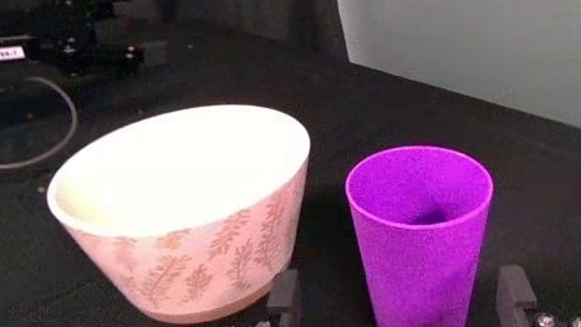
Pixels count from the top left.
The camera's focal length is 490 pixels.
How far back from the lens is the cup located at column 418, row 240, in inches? 7.6 inches.
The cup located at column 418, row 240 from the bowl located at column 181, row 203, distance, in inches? Approximately 7.5 inches.
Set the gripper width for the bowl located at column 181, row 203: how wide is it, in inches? Something like 4.5 inches.
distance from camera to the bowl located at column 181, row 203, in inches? Close to 12.6 inches.
